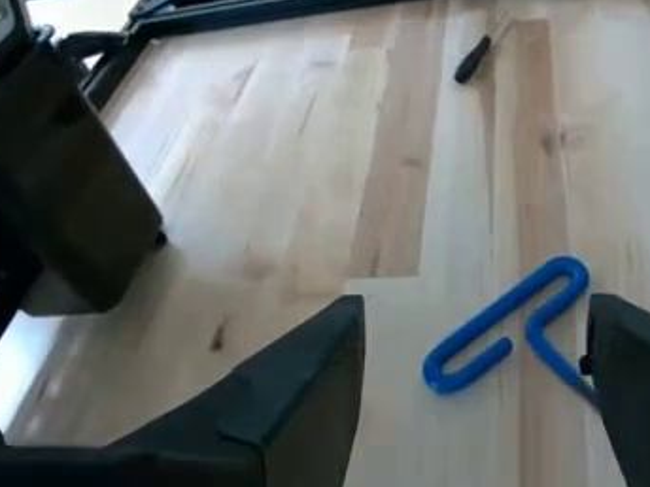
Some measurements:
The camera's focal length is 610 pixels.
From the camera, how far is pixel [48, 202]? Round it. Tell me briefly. Approximately 13 in.
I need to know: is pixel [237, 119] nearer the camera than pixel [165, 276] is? No.
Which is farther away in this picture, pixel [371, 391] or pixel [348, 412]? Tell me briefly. Pixel [371, 391].
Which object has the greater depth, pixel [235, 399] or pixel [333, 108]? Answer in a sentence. It's pixel [333, 108].
